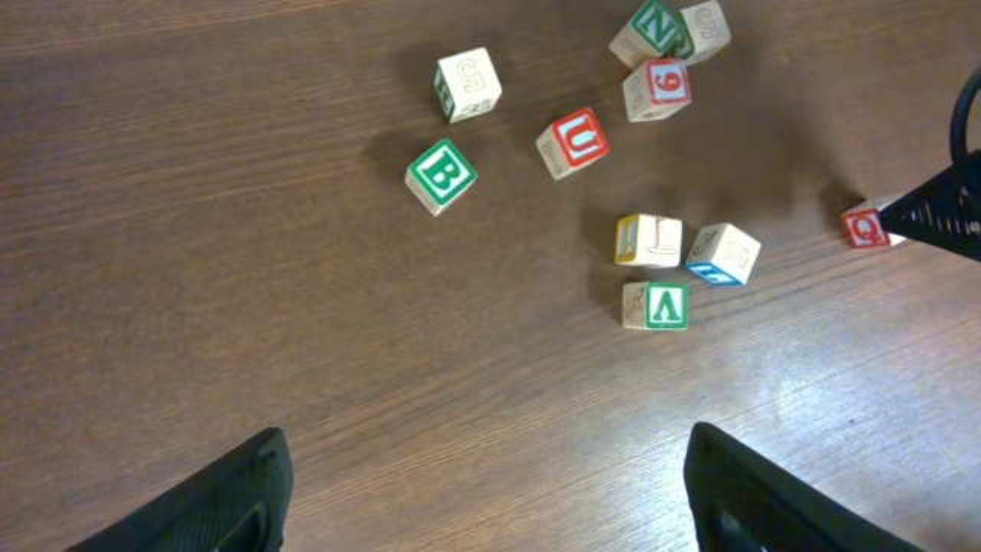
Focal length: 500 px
1. What's the block @ 468,85's width in centimetres?
approximately 3.7 centimeters
2. What depth does the camera see the block @ 468,85 at in centimetres?
approximately 29.2 centimeters
